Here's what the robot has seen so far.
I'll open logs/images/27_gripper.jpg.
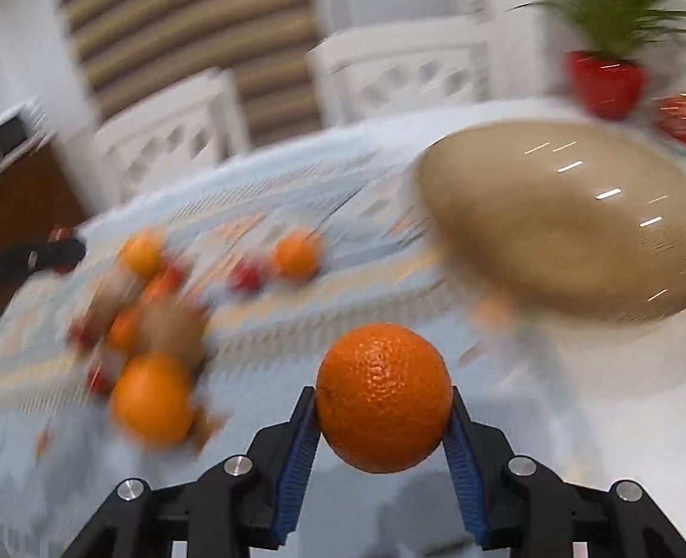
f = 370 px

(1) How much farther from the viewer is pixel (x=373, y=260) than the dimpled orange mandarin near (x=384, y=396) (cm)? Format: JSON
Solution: {"estimate_cm": 21.2}
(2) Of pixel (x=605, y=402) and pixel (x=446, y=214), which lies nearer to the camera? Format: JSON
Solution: {"estimate": "pixel (x=605, y=402)"}
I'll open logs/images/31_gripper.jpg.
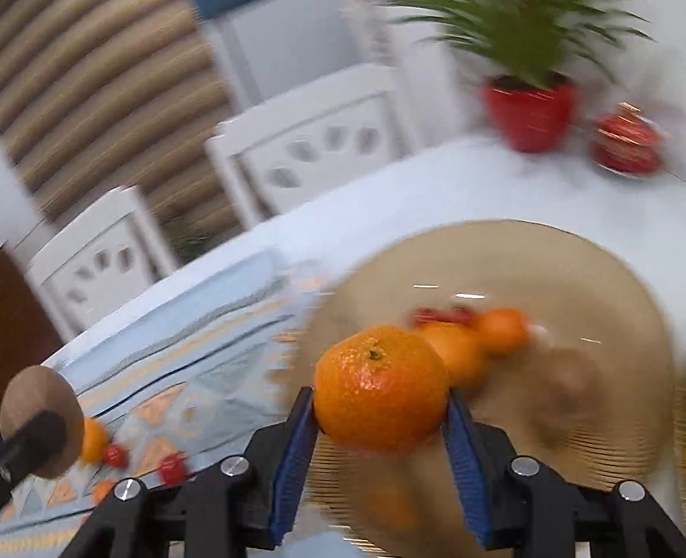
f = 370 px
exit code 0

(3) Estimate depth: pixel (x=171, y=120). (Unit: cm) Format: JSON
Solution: {"estimate_cm": 149.4}
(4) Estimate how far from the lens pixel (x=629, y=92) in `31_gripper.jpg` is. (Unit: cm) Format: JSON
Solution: {"estimate_cm": 37.7}
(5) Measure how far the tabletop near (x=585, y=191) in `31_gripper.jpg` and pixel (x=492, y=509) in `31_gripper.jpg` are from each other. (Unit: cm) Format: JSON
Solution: {"estimate_cm": 47.2}
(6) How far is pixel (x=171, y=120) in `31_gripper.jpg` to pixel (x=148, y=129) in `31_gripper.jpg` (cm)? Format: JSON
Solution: {"estimate_cm": 12.1}
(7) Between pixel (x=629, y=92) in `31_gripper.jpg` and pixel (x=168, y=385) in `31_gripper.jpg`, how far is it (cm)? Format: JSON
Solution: {"estimate_cm": 74.0}
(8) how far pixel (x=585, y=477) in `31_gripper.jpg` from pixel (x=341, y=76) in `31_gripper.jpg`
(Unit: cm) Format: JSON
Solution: {"estimate_cm": 67.7}
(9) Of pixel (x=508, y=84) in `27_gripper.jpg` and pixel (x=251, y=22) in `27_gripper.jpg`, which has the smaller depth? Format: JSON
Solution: {"estimate": "pixel (x=508, y=84) in `27_gripper.jpg`"}
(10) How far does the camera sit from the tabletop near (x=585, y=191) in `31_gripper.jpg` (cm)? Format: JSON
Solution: {"estimate_cm": 39.9}
